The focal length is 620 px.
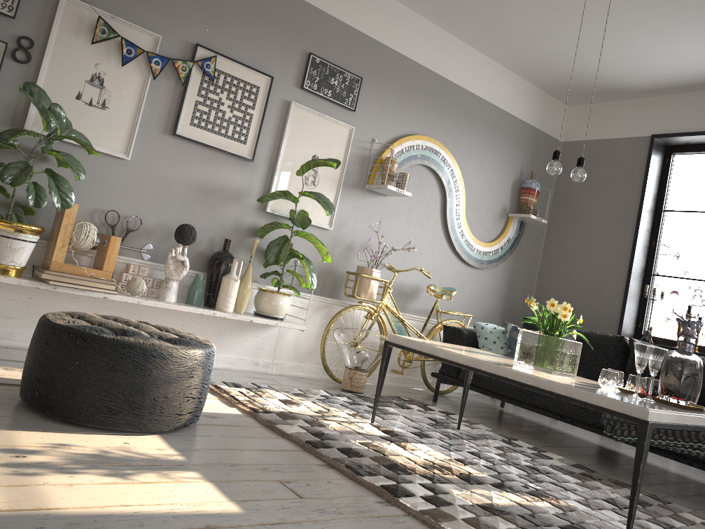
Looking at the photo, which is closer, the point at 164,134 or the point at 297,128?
the point at 164,134

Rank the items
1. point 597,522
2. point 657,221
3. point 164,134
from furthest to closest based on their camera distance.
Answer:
1. point 657,221
2. point 164,134
3. point 597,522

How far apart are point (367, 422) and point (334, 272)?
157 centimetres

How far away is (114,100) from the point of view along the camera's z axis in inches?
141

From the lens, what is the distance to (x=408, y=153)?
16.4 feet

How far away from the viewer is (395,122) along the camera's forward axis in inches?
194

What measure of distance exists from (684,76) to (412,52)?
2.27 metres

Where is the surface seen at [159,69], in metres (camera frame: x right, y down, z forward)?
(-1.17, -1.18, 3.70)

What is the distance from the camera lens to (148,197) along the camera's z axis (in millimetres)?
3789

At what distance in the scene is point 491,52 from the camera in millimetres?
5373

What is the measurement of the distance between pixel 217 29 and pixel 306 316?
1.99 metres

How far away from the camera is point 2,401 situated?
2401 mm

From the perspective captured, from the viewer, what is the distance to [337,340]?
432 centimetres

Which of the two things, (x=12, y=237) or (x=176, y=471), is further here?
(x=12, y=237)

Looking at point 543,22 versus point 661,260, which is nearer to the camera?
point 543,22

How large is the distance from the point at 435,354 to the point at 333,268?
68.5 inches

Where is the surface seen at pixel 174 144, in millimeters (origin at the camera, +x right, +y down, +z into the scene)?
(-1117, -752, 3849)

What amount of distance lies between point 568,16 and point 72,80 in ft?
11.3

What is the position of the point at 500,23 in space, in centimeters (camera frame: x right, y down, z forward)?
(117, -191, 481)

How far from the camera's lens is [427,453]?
301 centimetres

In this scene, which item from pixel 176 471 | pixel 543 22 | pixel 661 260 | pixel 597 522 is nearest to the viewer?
pixel 176 471

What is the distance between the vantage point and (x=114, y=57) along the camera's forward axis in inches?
140

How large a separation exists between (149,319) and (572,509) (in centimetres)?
259
